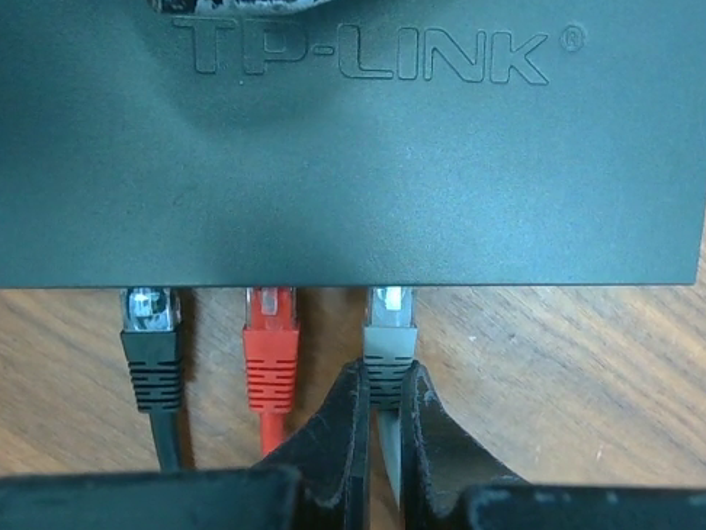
Question: Of the spot at pixel 413,347 and the spot at pixel 520,9, which lies nearer to the camera?
Answer: the spot at pixel 520,9

Question: What's the depth of the spot at pixel 379,395 in this frame?
Answer: 137 millimeters

Question: When you look at this photo, can you tell me which of the two, the spot at pixel 554,222 or the spot at pixel 132,433, is positioned farther away from the camera that took it?
Answer: the spot at pixel 132,433

Question: At what distance from the camera does the spot at pixel 387,516 appear?
Answer: 163 millimeters

Question: Give the depth of the spot at pixel 308,324 relative to the camera.
Answer: 154 millimeters

